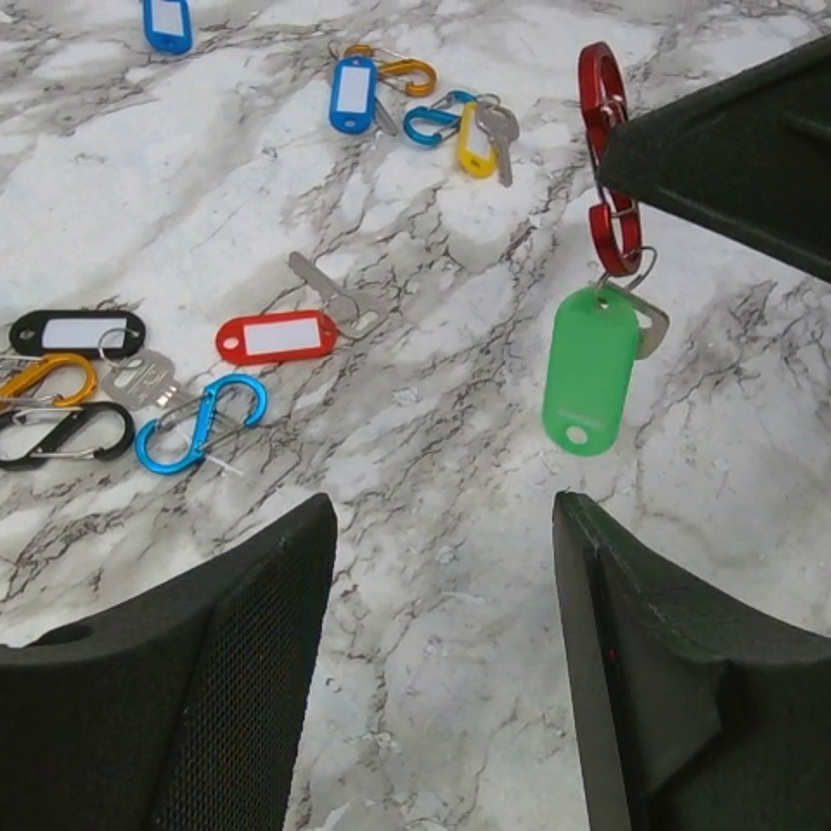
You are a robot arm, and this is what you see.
Distance from the fingertips to the black key at x=75, y=331: 19.6 centimeters.
Distance from the claw tips to the red key at x=276, y=336 is estimated at 16.0 centimeters.
Relative to the gripper, the red carabiner at x=594, y=118 is on the right.
Relative to the jaws, the side-to-side position of the yellow key at x=475, y=142 is 0.8 centimeters right.
Depth-wise, along the approach, the red carabiner at x=594, y=118 lies in front of the fingers by 5.9 centimeters.
